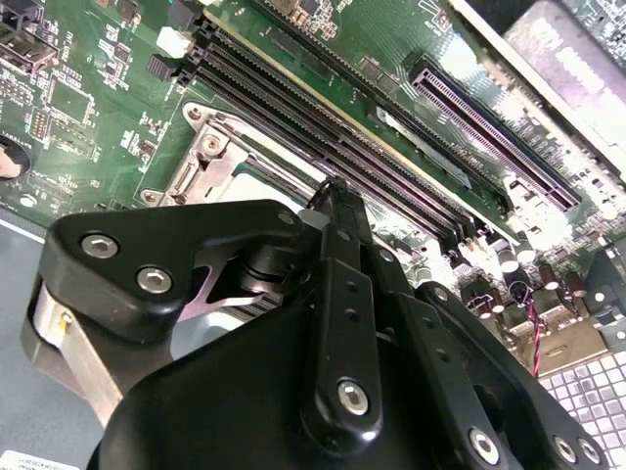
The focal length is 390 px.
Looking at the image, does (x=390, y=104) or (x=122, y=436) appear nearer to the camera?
(x=122, y=436)

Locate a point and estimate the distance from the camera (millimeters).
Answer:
(332, 187), 154 millimeters

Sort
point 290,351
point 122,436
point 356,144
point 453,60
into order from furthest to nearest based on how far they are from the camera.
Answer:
1. point 356,144
2. point 453,60
3. point 290,351
4. point 122,436

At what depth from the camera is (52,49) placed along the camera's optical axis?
0.149m

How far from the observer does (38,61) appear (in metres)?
0.142

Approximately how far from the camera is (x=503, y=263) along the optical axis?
0.190m

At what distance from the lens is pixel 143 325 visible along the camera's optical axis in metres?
0.071

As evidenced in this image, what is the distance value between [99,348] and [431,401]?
6.2 centimetres

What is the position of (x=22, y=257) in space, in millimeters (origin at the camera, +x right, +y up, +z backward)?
(-155, -13, -205)

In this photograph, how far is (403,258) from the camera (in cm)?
20.0

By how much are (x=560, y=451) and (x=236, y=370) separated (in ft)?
0.220

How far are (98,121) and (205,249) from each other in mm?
116

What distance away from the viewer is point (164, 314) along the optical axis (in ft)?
0.235

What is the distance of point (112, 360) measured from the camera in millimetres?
69

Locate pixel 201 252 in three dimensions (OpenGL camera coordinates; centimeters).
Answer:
(-2.6, -0.5, -9.0)

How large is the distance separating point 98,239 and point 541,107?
0.091 meters

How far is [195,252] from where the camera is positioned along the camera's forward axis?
87 mm

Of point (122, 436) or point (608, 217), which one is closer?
point (122, 436)
